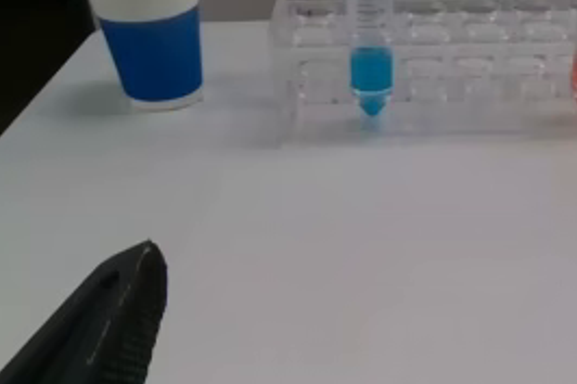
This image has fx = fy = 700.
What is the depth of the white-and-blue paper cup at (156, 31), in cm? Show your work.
Physical size ≈ 6.3 cm
Opposite edges: (104, 33), (197, 31)
Apparent size = √((197 - 104)² + (33 - 31)²) = 93 px
Depth = focal length · physical size / apparent size = 700 · 6.3 / 93 = 47.4 cm
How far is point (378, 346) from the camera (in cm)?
32.2
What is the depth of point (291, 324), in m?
0.335
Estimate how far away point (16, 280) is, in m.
0.366
